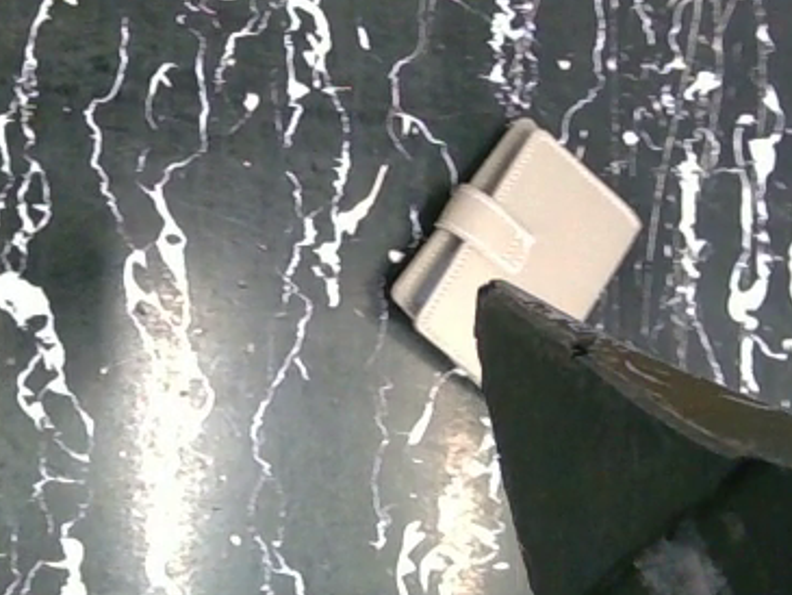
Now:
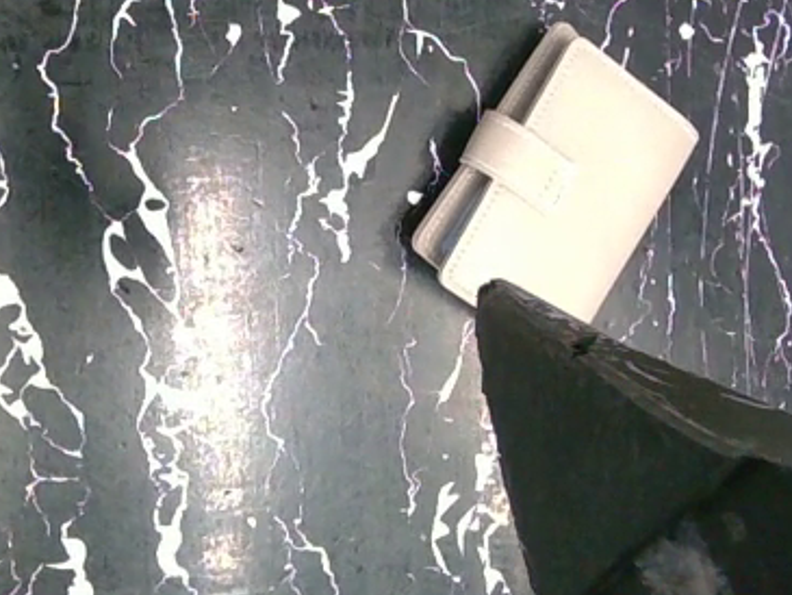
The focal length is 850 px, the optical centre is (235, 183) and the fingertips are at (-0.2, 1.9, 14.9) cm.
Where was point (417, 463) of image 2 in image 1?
[388, 499]
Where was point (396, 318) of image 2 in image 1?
[374, 361]
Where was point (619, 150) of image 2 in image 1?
[573, 229]
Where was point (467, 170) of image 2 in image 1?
[442, 233]
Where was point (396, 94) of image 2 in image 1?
[384, 165]
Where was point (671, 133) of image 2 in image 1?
[617, 219]
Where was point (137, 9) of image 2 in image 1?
[173, 73]
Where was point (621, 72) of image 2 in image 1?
[575, 164]
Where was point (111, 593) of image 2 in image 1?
out of view
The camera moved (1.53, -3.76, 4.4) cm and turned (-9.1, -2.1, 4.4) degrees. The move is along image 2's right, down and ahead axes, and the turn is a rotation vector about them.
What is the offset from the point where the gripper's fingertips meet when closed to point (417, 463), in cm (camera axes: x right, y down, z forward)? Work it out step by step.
Same point in image 1: (388, 499)
Lens distortion: small
Without the rotation = (388, 499) rotated by (9.1, 2.1, -4.4) degrees = (431, 341)
Shift in y = 341 - 463 = -122 px
Pixels from centre = 341 - 183 = 158 px
Depth = (focal length * move down - pixels from centre * move ahead) / shift = (850 * (-3.76) - 158 * 4.4) / (-122) = (-3196 - 695.2) / (-122) = -3891.2 / (-122) = 31.9 cm
Right of the camera = (x - centre x) * depth / focal length = (417 - 235) * 31.9 / 850 = 6.8 cm
Down from the camera = (y - centre y) * depth / focal length = (463 - 183) * 31.9 / 850 = 10.5 cm
From the fingertips = (right, down, depth) - fingertips = (6.8, 10.5, 31.9) - (-0.2, 1.9, 14.9) = (7.0, 8.6, 17.0) cm
Between the fingers? no
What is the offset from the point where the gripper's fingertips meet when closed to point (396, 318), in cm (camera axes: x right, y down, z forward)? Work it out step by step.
Same point in image 1: (374, 361)
Lens distortion: small
Without the rotation = (374, 361) rotated by (9.1, 2.1, -4.4) degrees = (411, 212)
Shift in y = 212 - 318 = -106 px
Pixels from centre = 212 - 183 = 29 px
Depth = (focal length * move down - pixels from centre * move ahead) / shift = (850 * (-3.76) - 29 * 4.4) / (-106) = (-3196 - 127.6) / (-106) = -3323.6 / (-106) = 31.4 cm
Right of the camera = (x - centre x) * depth / focal length = (396 - 235) * 31.4 / 850 = 5.9 cm
Down from the camera = (y - centre y) * depth / focal length = (318 - 183) * 31.4 / 850 = 5.0 cm
From the fingertips = (right, down, depth) - fingertips = (5.9, 5.0, 31.4) - (-0.2, 1.9, 14.9) = (6.1, 3.1, 16.5) cm
Between the fingers? no
